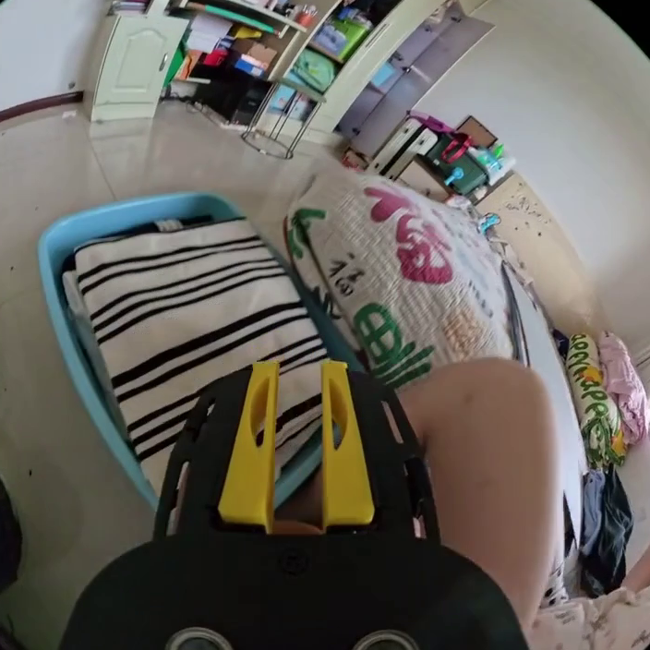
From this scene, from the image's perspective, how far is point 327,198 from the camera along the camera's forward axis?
15.53 inches

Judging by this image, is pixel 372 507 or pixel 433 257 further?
pixel 433 257

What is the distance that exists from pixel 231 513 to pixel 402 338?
36.0cm

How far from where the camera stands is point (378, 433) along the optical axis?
0.267 feet

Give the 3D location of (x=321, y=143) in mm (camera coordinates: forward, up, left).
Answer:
(2517, 2016, -7)

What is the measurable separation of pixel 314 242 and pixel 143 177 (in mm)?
1067

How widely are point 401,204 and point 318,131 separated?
260.5 cm

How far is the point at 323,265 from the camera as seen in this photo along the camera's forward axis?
41.4 cm

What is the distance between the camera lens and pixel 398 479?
2.58 inches

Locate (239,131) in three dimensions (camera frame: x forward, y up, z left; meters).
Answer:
(1.726, 1.598, 0.642)

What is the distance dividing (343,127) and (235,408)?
140.85 inches

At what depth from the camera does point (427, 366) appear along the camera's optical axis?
1.218 feet

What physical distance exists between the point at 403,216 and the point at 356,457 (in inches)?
16.59

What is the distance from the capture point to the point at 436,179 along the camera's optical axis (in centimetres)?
192.1

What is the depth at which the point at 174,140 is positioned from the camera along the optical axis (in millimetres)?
1203

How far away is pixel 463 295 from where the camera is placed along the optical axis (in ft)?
1.34

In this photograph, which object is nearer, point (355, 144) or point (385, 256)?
point (385, 256)

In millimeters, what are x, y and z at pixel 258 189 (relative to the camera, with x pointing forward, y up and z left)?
(1289, 744, 346)

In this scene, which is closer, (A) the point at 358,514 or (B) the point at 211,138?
(A) the point at 358,514

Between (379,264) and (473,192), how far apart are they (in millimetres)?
2385

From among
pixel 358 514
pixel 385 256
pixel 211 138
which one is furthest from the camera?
pixel 211 138

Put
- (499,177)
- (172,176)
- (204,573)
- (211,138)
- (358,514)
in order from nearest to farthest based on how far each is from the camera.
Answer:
(204,573)
(358,514)
(172,176)
(211,138)
(499,177)

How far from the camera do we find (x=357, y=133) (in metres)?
2.63
